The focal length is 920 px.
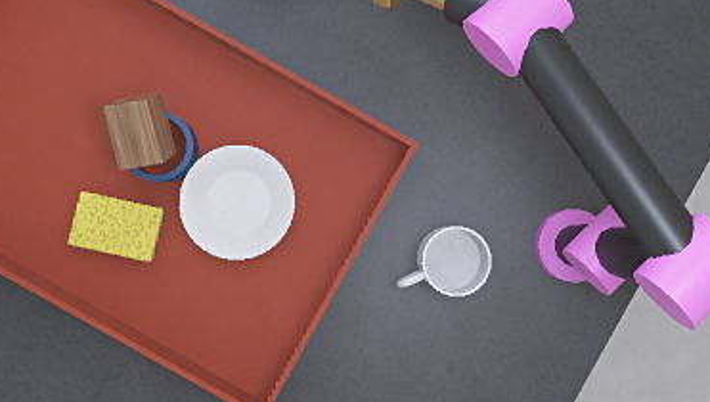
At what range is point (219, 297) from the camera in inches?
49.10

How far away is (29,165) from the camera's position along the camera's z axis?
1248 mm

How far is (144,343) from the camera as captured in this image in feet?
3.920

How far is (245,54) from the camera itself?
1.201 metres

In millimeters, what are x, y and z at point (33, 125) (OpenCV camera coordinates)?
(-431, -102, 1249)

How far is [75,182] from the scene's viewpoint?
124.8 centimetres

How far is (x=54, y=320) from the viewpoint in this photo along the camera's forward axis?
1246 mm

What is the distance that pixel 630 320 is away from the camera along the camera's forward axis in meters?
2.064

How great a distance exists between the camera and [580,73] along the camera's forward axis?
862mm

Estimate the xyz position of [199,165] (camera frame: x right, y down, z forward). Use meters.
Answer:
(-0.206, -0.047, 1.232)
